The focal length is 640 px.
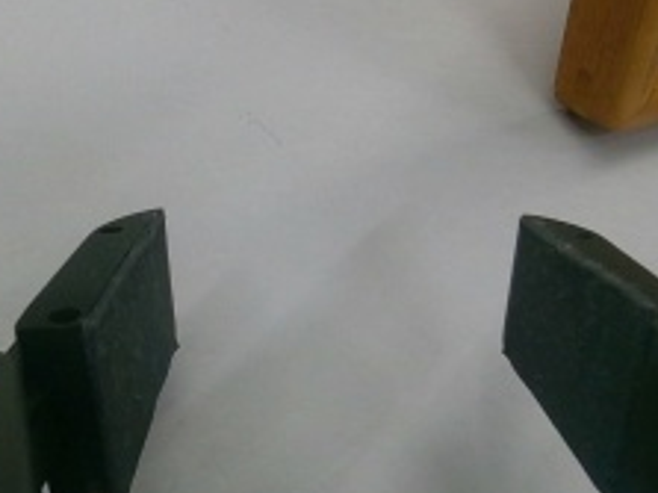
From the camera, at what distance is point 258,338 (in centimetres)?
12.0

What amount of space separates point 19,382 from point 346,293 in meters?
0.08

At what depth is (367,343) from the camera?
125 millimetres

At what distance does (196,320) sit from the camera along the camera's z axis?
0.12m

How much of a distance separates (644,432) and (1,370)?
7.1 cm

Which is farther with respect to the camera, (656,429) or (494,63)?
(494,63)

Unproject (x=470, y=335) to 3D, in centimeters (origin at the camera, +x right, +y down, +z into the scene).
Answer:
(2.9, 1.8, 13.2)

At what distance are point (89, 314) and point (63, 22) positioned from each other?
11.2 cm

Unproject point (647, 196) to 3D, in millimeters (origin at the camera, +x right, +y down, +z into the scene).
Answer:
(80, -12, 166)

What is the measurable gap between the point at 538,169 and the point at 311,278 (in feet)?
0.23

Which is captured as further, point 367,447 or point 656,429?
point 367,447

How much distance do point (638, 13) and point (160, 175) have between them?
0.365ft

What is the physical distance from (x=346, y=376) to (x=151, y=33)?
98 mm

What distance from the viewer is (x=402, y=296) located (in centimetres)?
13.3

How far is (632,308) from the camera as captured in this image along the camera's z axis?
7.5 centimetres

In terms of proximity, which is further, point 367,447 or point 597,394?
point 367,447

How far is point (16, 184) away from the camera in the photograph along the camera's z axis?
126 mm

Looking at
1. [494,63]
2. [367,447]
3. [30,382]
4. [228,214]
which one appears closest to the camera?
[30,382]

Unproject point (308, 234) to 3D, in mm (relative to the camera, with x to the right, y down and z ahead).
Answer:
(-5, -2, 136)

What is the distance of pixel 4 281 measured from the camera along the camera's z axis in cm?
11.5

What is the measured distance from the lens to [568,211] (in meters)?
0.16

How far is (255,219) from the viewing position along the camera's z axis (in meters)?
0.14

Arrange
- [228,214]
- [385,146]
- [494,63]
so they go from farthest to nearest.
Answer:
[494,63] → [385,146] → [228,214]
